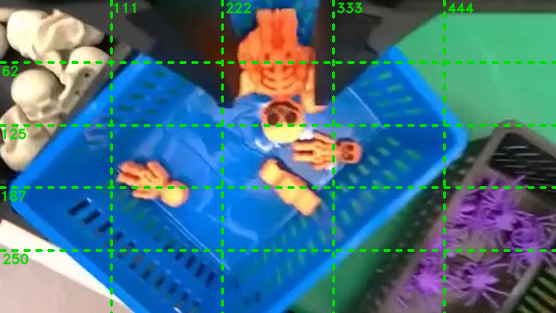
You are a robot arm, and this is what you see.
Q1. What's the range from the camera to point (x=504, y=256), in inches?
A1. 8.5

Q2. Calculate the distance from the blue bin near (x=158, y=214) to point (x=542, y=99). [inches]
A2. 8.7

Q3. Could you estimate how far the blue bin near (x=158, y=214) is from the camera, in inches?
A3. 8.5

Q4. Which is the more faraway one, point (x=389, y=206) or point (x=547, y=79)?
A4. point (x=547, y=79)

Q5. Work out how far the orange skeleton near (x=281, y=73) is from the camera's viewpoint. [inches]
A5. 6.5

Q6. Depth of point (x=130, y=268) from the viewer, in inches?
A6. 7.1

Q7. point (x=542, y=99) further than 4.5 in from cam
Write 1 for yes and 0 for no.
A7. 1

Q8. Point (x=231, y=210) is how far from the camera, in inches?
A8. 8.5

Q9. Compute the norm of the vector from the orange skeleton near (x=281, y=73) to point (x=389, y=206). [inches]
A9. 2.8

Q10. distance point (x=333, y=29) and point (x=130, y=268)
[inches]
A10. 5.8

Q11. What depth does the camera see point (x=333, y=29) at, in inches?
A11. 3.1

